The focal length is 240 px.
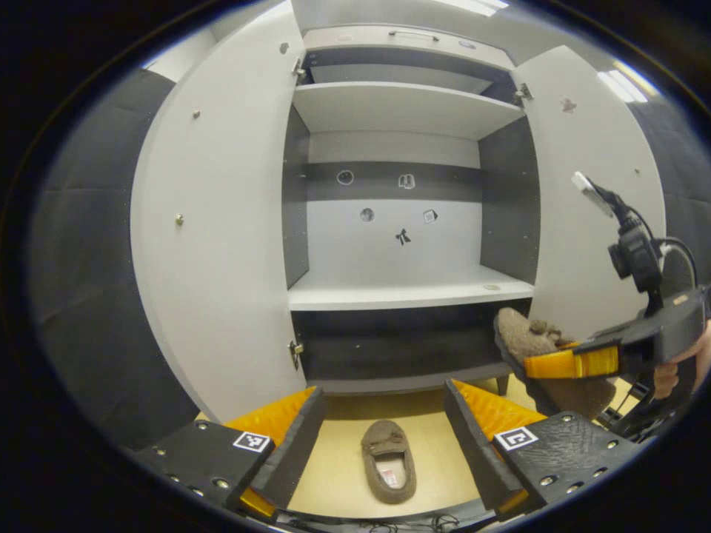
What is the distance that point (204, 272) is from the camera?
166 millimetres

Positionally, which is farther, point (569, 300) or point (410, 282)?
point (410, 282)

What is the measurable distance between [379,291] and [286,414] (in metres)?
0.352

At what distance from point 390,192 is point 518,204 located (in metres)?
0.332

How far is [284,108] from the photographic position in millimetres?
299

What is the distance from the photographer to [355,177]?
1.921 feet

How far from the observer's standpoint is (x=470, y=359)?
1.508ft

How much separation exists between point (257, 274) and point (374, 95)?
47.5cm

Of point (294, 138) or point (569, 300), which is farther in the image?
point (294, 138)

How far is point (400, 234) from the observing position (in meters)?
0.623

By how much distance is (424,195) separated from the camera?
0.603 meters

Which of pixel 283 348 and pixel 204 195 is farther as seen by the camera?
pixel 283 348

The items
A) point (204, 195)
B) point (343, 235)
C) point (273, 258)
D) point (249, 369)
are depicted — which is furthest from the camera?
point (343, 235)

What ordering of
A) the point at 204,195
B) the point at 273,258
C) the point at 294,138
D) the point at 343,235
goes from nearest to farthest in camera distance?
1. the point at 204,195
2. the point at 273,258
3. the point at 294,138
4. the point at 343,235

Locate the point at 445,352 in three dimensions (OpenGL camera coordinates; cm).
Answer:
(21.4, -23.8, -50.6)

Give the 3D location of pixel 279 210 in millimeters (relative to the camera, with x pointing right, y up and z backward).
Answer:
(-119, 98, -345)

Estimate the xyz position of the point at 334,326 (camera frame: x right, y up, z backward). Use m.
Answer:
(-0.063, -0.196, -0.666)

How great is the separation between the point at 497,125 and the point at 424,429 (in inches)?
34.24

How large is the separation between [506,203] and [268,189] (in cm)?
53.6

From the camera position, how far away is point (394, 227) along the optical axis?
24.33 inches

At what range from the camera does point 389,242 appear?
2.052 ft

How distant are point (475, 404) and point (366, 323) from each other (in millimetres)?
578

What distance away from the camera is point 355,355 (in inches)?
20.94
